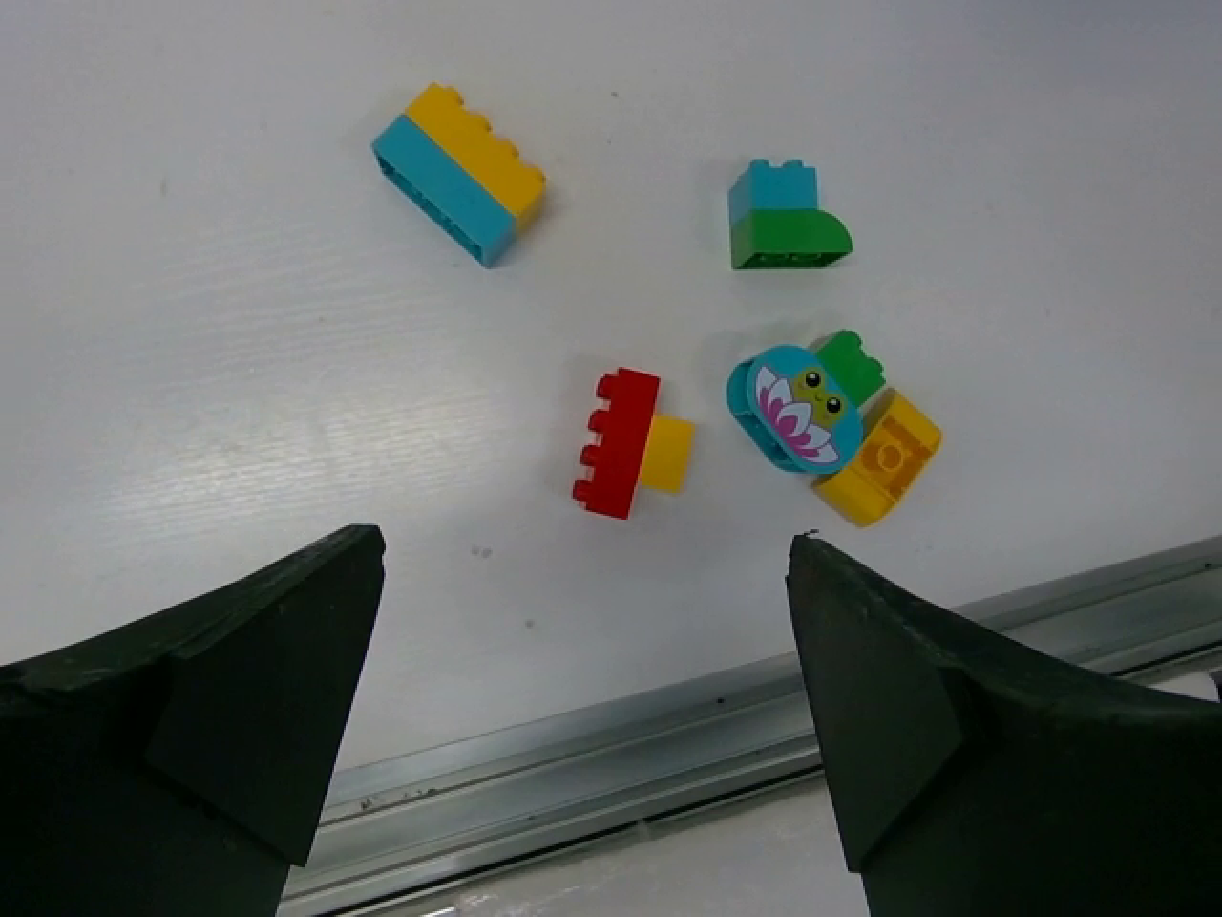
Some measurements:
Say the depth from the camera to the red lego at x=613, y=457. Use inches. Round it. Roughly 13 inches from the viewpoint.
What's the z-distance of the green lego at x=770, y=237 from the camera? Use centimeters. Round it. It's about 33 centimeters away.
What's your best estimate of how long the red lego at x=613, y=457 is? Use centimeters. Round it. I'd guess 6 centimeters.
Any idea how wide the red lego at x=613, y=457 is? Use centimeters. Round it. 2 centimeters wide.
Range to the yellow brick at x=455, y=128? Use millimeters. I'd estimate 312 millimeters.
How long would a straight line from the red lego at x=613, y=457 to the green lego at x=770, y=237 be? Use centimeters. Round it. 12 centimeters or so.
